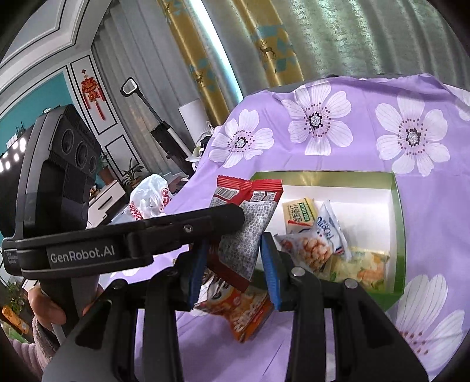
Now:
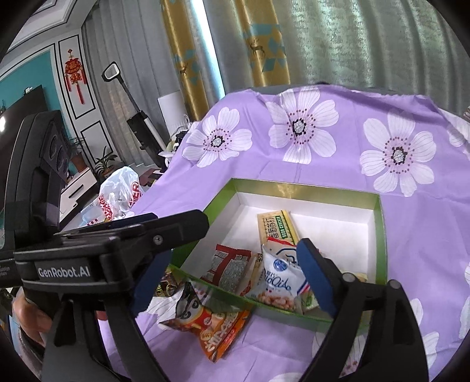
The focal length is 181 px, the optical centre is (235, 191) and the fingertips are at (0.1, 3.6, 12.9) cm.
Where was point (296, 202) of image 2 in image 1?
[317, 189]
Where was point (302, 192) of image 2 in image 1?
[323, 179]
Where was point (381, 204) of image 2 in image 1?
[396, 182]
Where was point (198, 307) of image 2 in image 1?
[229, 287]
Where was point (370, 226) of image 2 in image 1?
[390, 206]
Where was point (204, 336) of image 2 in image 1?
[234, 316]
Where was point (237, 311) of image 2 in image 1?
[265, 292]
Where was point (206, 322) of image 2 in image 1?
[235, 301]
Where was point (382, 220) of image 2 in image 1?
[399, 198]
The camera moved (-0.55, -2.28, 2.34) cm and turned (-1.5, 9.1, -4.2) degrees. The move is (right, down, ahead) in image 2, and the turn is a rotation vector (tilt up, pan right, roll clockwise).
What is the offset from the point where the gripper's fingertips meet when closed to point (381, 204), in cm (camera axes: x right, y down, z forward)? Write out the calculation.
Same point in image 1: (396, 182)
Lens distortion: too large to triangulate
Depth ≈ 19.7 cm
Right of the camera ≈ 20.9 cm
Down from the camera ≈ 1.8 cm
From the fingertips = (right, down, depth) - fingertips = (20.9, 1.8, 19.7) - (0.1, 3.6, 12.9) = (20.8, -1.8, 6.8) cm
Between the fingers? no
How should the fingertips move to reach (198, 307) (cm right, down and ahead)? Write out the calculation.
Same point in image 1: (229, 287)
Lens distortion: too large to triangulate
Depth ≈ 17.1 cm
Right of the camera ≈ -4.2 cm
Down from the camera ≈ 13.1 cm
From the fingertips = (right, down, depth) - fingertips = (-4.2, 13.1, 17.1) - (0.1, 3.6, 12.9) = (-4.3, 9.5, 4.2) cm
Between the fingers? no
